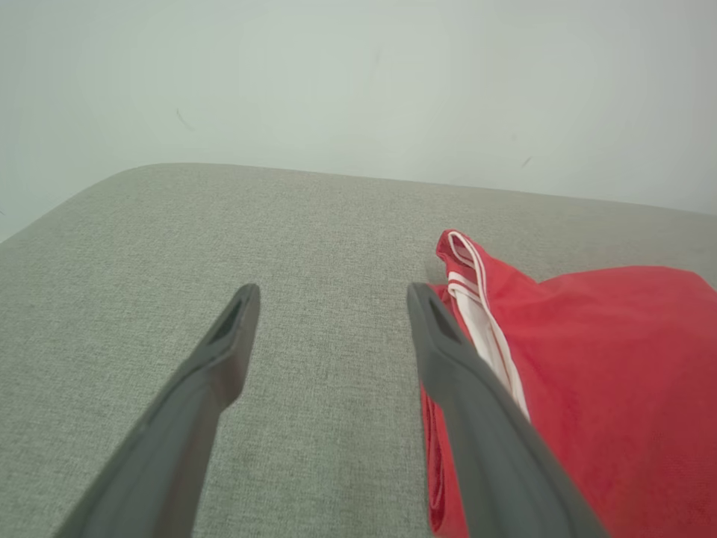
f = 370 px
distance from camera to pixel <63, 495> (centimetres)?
About 14.3 centimetres.
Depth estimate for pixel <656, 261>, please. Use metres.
About 0.332 metres.
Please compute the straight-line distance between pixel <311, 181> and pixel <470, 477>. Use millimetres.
I get 400 millimetres.
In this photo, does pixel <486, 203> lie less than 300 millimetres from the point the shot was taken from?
nope
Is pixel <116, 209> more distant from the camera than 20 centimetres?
yep
